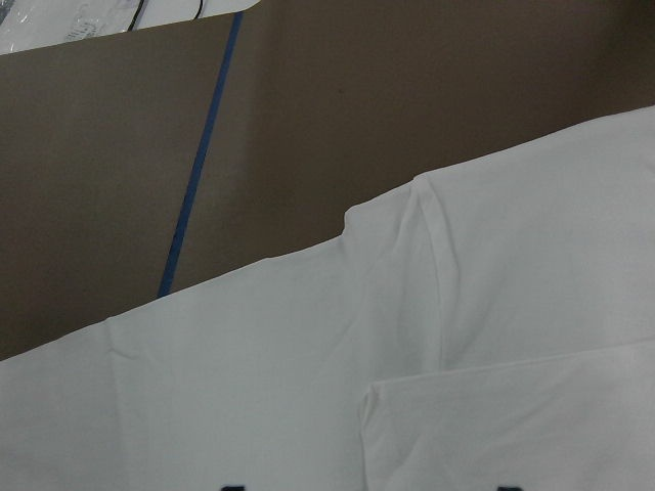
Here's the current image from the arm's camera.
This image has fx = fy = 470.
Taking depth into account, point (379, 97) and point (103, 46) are 341mm apart.
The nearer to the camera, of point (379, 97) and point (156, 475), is point (156, 475).
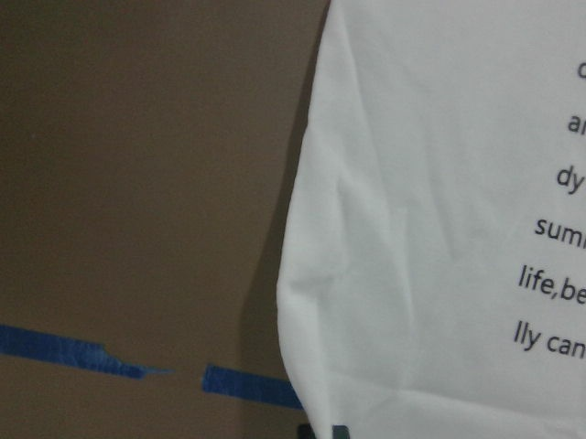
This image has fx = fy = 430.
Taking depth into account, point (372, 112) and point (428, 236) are 52mm apart.
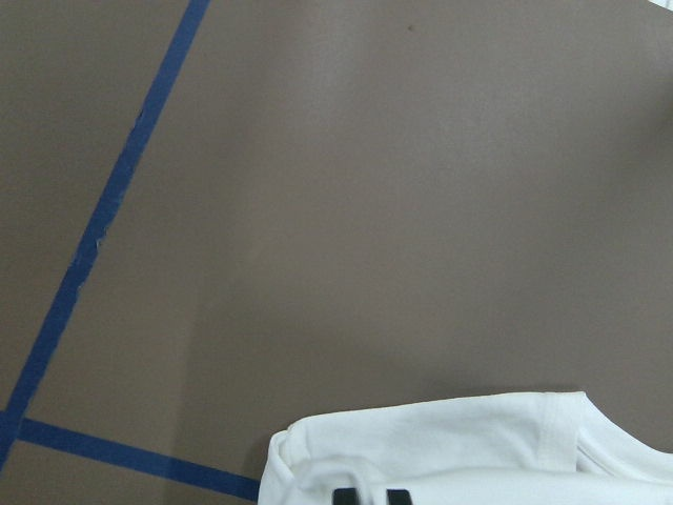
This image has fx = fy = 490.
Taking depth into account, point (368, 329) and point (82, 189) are 165mm apart.
